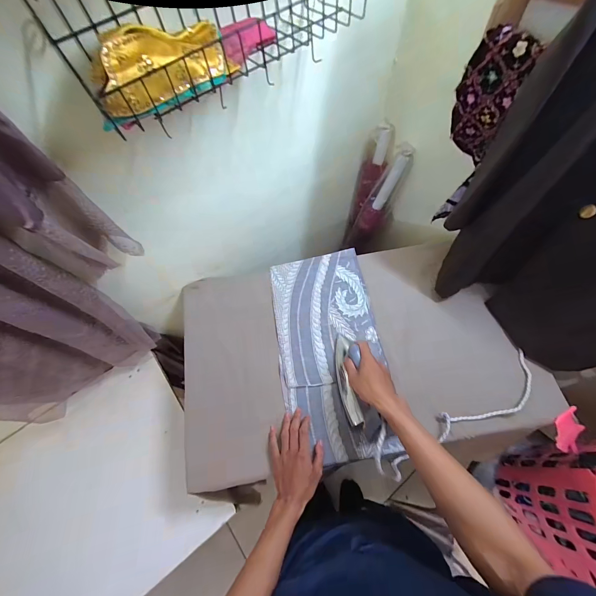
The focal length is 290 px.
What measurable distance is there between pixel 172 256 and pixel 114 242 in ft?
0.525

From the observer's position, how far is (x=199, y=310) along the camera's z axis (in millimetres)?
744

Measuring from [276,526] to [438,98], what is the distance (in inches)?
36.15

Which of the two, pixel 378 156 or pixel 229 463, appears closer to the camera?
pixel 229 463

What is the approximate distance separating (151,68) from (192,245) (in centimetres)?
41.1

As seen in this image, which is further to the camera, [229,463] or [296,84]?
[229,463]

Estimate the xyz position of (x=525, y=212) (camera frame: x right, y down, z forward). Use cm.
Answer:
(38.8, -14.6, 49.8)

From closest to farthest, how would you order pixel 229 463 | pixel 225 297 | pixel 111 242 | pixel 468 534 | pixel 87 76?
pixel 468 534, pixel 87 76, pixel 111 242, pixel 229 463, pixel 225 297

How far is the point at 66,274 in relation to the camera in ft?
1.643

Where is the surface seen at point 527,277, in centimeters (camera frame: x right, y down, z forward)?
(44.5, -3.9, 56.6)

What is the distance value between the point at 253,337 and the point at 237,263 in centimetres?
21.6

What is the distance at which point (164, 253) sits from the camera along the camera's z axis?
0.662 meters

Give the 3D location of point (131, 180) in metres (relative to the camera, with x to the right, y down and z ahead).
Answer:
(-0.288, -0.203, 0.507)

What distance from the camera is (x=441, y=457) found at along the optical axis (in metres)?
0.395

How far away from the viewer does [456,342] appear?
66.2 cm

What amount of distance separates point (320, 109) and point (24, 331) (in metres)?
0.749

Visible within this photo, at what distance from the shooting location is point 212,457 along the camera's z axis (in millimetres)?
654

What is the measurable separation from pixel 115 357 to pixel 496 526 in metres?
0.835

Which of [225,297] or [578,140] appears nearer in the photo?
[578,140]

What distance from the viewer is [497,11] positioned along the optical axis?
434mm

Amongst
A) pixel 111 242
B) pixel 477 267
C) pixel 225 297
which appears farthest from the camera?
pixel 225 297

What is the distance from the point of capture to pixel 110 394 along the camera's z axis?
0.775 metres

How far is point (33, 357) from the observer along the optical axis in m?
0.592
